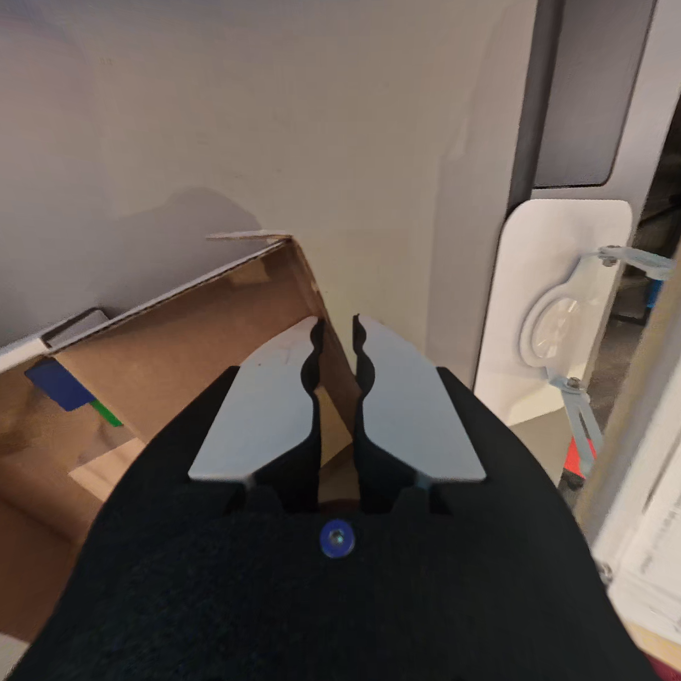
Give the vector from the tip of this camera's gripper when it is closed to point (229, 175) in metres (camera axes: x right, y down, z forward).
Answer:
(-0.058, -0.077, 0.007)

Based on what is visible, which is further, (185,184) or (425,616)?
(185,184)

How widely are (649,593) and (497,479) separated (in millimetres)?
228

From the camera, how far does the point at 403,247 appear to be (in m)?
0.202

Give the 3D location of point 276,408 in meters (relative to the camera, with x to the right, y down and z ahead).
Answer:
(-0.018, 0.019, 0.079)

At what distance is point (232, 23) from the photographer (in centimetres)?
13.2

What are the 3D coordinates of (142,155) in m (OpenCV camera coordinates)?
(-0.094, -0.088, 0.135)

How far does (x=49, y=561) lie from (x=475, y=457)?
24.2cm

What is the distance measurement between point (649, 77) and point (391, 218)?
0.254 meters

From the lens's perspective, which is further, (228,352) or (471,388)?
(471,388)

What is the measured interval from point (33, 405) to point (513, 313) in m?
0.343

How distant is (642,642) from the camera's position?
19.1cm

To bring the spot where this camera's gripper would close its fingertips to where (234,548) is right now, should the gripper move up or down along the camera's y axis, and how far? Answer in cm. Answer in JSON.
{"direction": "down", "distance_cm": 4.5}

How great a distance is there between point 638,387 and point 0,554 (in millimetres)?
337

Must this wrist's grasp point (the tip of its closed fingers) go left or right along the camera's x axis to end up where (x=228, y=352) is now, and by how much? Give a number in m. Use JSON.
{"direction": "left", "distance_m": 0.051}

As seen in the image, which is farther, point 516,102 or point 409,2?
point 516,102

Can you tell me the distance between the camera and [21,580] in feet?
0.483

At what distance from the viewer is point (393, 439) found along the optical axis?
0.071 m

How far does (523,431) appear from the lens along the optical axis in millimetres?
340

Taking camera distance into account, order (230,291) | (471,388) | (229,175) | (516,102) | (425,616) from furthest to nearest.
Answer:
(471,388), (516,102), (229,175), (230,291), (425,616)

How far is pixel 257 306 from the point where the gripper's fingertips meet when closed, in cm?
4.0

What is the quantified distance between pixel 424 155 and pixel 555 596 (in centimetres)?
21.4

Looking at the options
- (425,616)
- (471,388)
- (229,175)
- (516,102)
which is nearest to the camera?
(425,616)

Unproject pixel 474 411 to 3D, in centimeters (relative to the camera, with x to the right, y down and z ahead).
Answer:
(3.7, 1.9, 7.9)

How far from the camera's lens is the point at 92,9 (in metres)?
0.115

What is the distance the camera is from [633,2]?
0.201 meters

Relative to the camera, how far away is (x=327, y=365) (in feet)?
0.504
